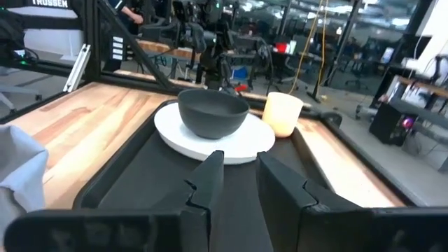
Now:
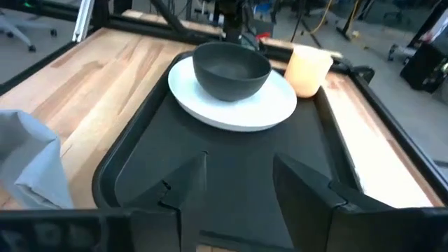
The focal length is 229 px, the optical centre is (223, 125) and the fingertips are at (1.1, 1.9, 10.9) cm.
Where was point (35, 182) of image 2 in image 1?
[19, 186]
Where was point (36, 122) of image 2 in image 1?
[26, 136]
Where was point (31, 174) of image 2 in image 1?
[17, 178]
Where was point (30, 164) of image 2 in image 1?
[16, 170]
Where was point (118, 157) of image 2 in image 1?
[101, 184]
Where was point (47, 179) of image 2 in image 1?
[31, 187]
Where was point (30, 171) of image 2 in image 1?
[16, 176]
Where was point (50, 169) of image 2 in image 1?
[34, 179]
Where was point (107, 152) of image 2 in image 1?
[89, 180]
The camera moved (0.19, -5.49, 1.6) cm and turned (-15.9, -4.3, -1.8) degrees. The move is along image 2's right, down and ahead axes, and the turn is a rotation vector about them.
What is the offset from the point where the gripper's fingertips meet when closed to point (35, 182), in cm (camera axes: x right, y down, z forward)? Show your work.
Same point in image 1: (19, 186)
Lens distortion: small
Corrected for the turn = (19, 186) rotated by (15.9, 4.3, 1.8) degrees = (52, 114)
Disparity in y = 114 - 182 = -68 px
Pixels from centre = 114 - 125 = -11 px
Depth = (focal length × move down - pixels from centre × move ahead) / disparity = (229 × (-5.49) - (-11) × 1.6) / (-68) = (-1257.21 - (-17.6)) / (-68) = -1239.61 / (-68) = 18.2 cm
Right of the camera ≈ -15.2 cm
Down from the camera ≈ 4.6 cm
From the fingertips = (right, down, depth) - fingertips = (-15.2, 4.6, 18.2) - (1.1, 1.9, 10.9) = (-16.3, 2.7, 7.3) cm
Would closing now pinch that exact spot? no
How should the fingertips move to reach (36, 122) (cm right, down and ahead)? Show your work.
Same point in image 1: (26, 136)
Lens distortion: small
Corrected for the turn = (26, 136) rotated by (15.9, 4.3, 1.8) degrees = (50, 67)
Disparity in y = 67 - 122 = -55 px
Pixels from centre = 67 - 125 = -58 px
Depth = (focal length × move down - pixels from centre × move ahead) / disparity = (229 × (-5.49) - (-58) × 1.6) / (-55) = (-1257.21 - (-92.8)) / (-55) = -1164.41 / (-55) = 21.2 cm
Right of the camera ≈ -17.6 cm
Down from the camera ≈ -0.2 cm
From the fingertips = (right, down, depth) - fingertips = (-17.6, -0.2, 21.2) - (1.1, 1.9, 10.9) = (-18.7, -2.1, 10.3) cm
Would closing now pinch that exact spot? no
